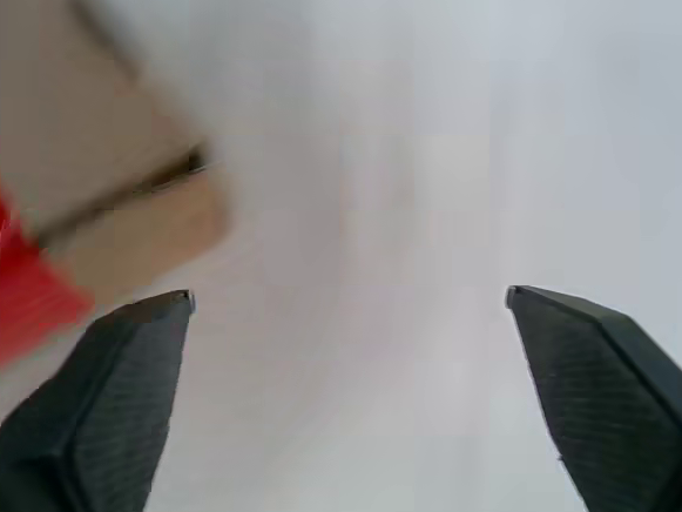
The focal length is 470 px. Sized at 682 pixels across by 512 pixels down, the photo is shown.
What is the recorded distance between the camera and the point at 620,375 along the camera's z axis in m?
0.066

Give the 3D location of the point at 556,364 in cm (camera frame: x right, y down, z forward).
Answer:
(3.9, 2.0, 8.3)

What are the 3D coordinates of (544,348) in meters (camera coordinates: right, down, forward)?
(0.039, 0.018, 0.089)

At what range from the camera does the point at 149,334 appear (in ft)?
0.245

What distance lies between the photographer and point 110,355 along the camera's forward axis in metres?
0.065

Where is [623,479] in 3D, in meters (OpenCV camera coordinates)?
(0.041, 0.032, 0.066)

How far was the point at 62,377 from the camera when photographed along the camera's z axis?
0.062m

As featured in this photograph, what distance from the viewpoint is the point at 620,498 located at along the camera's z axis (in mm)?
66

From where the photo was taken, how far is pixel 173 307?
9.0cm

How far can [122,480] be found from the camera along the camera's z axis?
6.4 centimetres

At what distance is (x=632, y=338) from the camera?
70mm

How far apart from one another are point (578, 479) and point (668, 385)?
2.5 centimetres

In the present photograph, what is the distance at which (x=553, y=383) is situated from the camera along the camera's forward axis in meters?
0.085

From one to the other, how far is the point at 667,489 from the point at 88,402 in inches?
2.95
